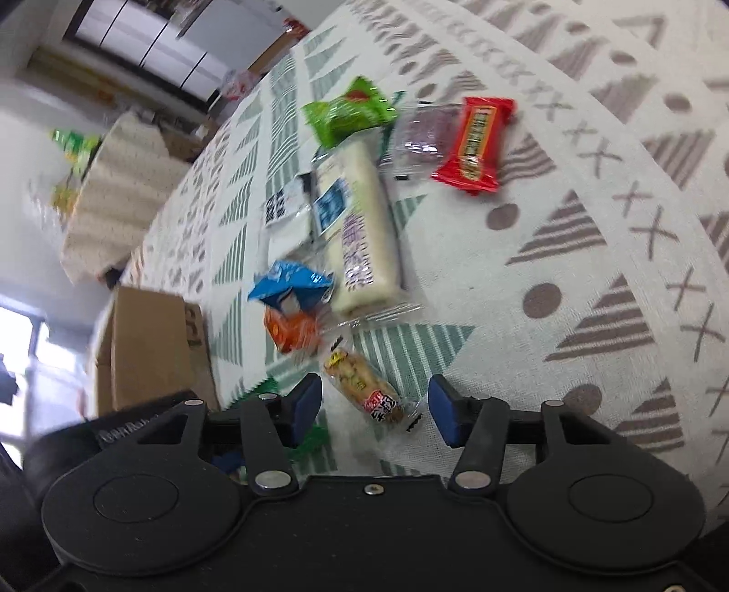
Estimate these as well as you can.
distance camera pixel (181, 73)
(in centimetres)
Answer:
It's 220.8 cm away.
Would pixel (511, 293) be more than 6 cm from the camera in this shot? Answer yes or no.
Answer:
yes
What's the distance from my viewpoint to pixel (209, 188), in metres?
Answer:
It's about 0.474 m away.
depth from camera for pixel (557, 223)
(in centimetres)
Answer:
The depth is 13.0 cm.
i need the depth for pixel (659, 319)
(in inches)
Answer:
The depth is 3.7 in.
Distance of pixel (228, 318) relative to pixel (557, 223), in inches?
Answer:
10.5 in or so.
